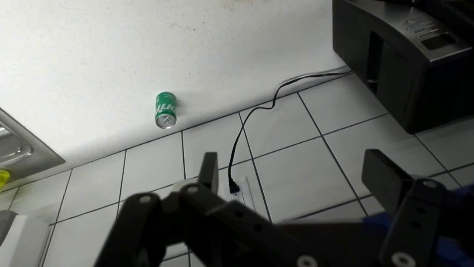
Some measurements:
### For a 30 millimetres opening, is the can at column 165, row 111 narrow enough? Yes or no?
No.

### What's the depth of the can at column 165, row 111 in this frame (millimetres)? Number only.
728

